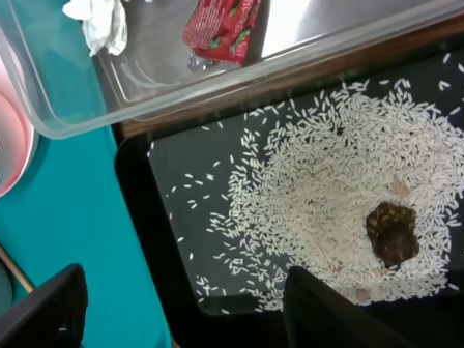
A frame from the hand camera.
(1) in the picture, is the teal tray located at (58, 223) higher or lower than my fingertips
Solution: In the picture, the teal tray located at (58, 223) appears higher than the fingertips.
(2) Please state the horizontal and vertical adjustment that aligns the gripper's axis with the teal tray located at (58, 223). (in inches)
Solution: In the end effector's frame, pointing the fingers straight at the teal tray located at (58, 223) calls for a shift of 4.9 inches to the left and 4.9 inches down.
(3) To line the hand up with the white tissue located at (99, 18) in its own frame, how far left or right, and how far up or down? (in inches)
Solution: Move 2.4 inches to the left and 2.5 inches up.
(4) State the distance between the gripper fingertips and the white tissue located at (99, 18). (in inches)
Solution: Close to 8.2 inches.
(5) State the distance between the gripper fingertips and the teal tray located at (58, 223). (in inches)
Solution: Close to 10.6 inches.
